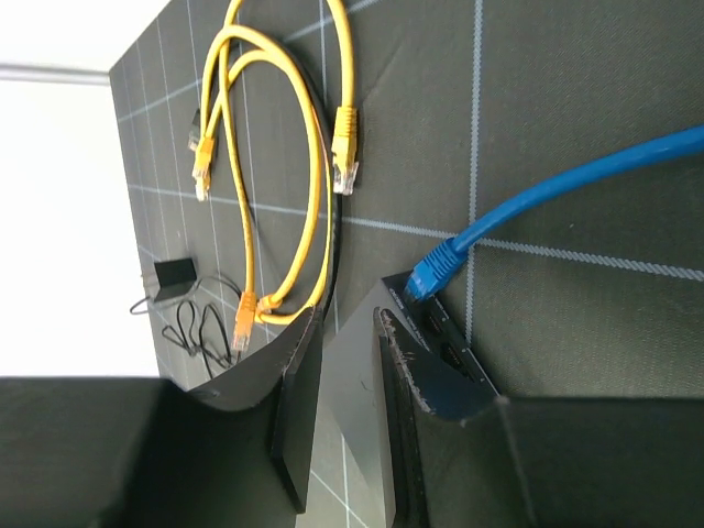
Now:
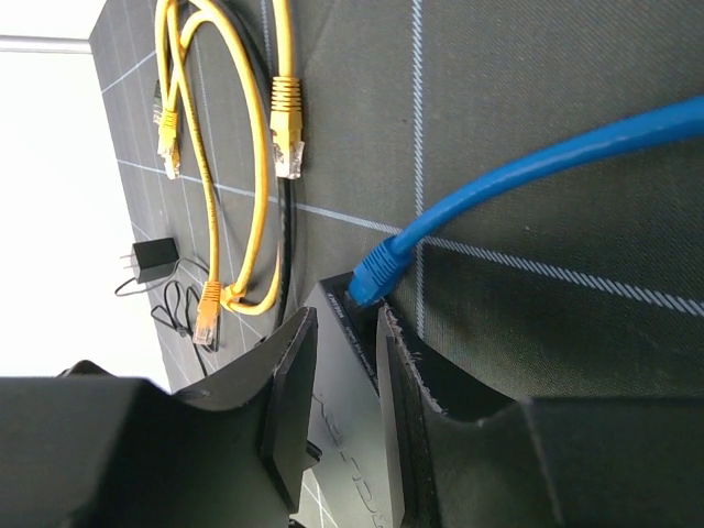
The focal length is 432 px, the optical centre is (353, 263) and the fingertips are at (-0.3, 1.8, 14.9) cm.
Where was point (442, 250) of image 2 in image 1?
[493, 248]
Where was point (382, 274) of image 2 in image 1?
[442, 269]
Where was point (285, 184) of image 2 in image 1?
[338, 199]
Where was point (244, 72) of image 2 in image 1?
[305, 102]
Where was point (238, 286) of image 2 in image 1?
[277, 295]
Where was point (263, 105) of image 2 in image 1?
[321, 131]
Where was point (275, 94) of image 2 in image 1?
[338, 121]
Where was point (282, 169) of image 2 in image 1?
[338, 186]
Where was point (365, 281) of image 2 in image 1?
[425, 277]
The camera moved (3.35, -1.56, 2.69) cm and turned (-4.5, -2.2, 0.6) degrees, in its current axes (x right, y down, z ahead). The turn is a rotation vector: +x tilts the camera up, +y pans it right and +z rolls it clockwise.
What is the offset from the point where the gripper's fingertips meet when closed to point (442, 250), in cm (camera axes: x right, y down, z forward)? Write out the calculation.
Same point in image 1: (493, 248)
Lens distortion: small
Without the rotation = (493, 248) rotated by (4.5, 2.2, -0.6) degrees = (512, 212)
Shift in x = 512 - 442 = 70 px
Pixels from centre = 512 - 353 = 159 px
Depth = (focal length * move right - pixels from centre * move ahead) / shift = (432 * 3.35 - 159 * 2.69) / 70 = (1447.2 - 427.71) / 70 = 1019.49 / 70 = 14.6 cm
Right of the camera = (x - centre x) * depth / focal length = (442 - 353) * 14.6 / 432 = 3.0 cm
Down from the camera = (y - centre y) * depth / focal length = (250 - 263) * 14.6 / 432 = -0.4 cm
From the fingertips = (right, down, depth) - fingertips = (3.0, -0.4, 14.6) - (-0.3, 1.8, 14.9) = (3.3, -2.2, -0.3) cm
Would closing now pinch that exact spot? no
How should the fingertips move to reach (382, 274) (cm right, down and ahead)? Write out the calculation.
Same point in image 1: (442, 269)
Lens distortion: small
Without the rotation = (442, 269) rotated by (4.5, 2.2, -0.6) degrees = (460, 234)
Shift in x = 460 - 382 = 78 px
Pixels from centre = 460 - 353 = 107 px
Depth = (focal length * move right - pixels from centre * move ahead) / shift = (432 * 3.35 - 107 * 2.69) / 78 = (1447.2 - 287.83) / 78 = 1159.37 / 78 = 14.9 cm
Right of the camera = (x - centre x) * depth / focal length = (382 - 353) * 14.9 / 432 = 1.0 cm
Down from the camera = (y - centre y) * depth / focal length = (274 - 263) * 14.9 / 432 = 0.4 cm
From the fingertips = (right, down, depth) - fingertips = (1.0, 0.4, 14.9) - (-0.3, 1.8, 14.9) = (1.3, -1.4, 0.0) cm
Would closing now pinch that exact spot? maybe
